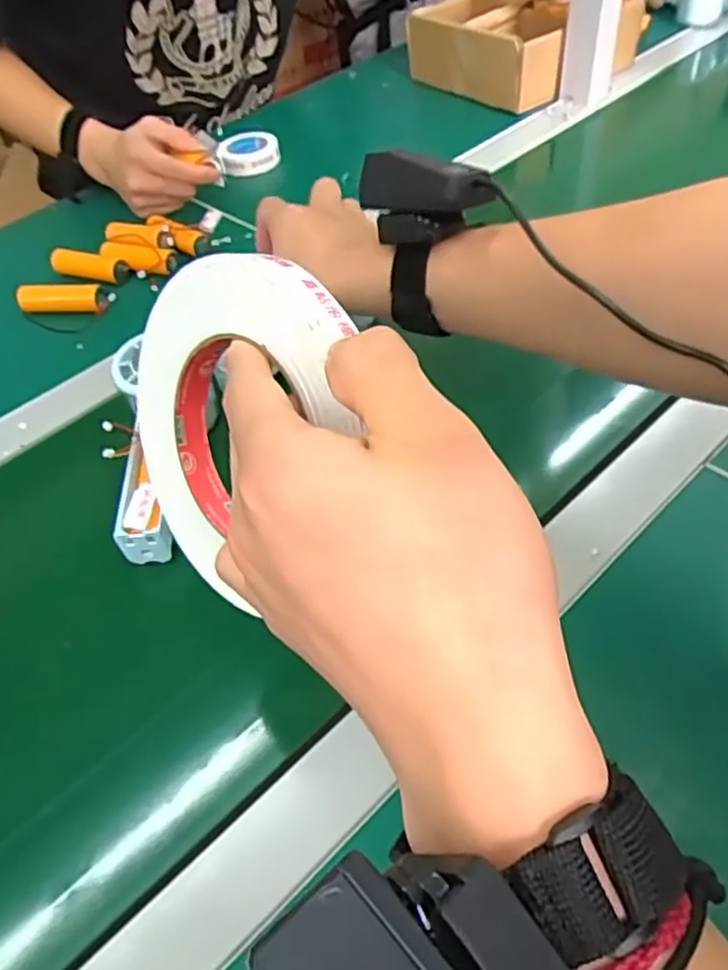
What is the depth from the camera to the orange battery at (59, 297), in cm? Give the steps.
Edge pixels: (16, 298), (101, 298)
Actual size parallel to the image plane ≈ 7.2 cm
Size in pixels = 101 - 16 = 85 px
Focal length ≈ 720 px
Distance from the camera = focal length * actual size / size in pixels = 720 * 7.2 / 85 = 61.0 cm
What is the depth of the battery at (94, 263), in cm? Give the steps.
Edge pixels: (49, 260), (128, 273)
Actual size parallel to the image plane ≈ 7.0 cm
Size in pixels = sqrt((128 - 49)^2 + (273 - 260)^2) = 80 px
Distance from the camera = focal length * actual size / size in pixels = 720 * 7.0 / 80 = 63.0 cm
